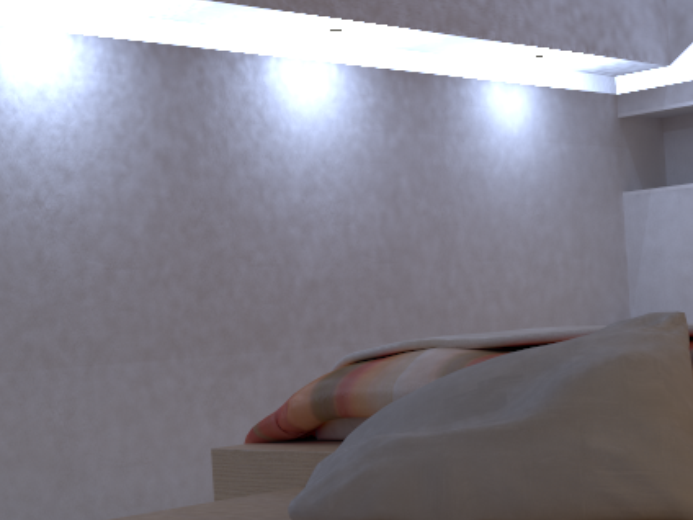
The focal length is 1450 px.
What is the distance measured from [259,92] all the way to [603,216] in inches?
66.6

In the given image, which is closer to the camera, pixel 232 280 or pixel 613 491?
pixel 613 491

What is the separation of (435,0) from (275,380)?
121 centimetres

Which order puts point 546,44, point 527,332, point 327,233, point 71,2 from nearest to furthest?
point 527,332
point 71,2
point 327,233
point 546,44

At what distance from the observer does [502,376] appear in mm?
1812

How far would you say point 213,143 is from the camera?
392 centimetres

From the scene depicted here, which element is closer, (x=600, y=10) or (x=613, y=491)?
(x=613, y=491)

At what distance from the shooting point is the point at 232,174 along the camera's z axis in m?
3.96

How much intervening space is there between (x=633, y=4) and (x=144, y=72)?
6.64 feet

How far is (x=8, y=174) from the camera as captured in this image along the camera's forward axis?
3435 millimetres

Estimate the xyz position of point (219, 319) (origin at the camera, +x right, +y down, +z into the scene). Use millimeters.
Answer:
(-342, 161, 3888)

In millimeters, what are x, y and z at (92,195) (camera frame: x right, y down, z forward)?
(-637, -162, 3611)

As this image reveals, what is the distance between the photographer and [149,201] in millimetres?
3741

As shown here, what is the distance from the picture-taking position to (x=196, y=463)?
12.4 ft

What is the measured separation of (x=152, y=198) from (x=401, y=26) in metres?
0.93

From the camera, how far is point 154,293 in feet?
12.2

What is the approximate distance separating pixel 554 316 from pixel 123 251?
1853 mm

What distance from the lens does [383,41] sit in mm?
4361

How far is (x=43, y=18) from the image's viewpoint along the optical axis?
3.54 m

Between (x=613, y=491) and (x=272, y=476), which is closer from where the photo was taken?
(x=613, y=491)

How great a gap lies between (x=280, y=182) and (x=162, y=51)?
20.6 inches

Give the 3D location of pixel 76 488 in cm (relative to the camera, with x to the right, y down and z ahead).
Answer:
(-66, 56, 350)

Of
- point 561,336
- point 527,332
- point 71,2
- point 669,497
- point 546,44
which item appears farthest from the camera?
point 546,44
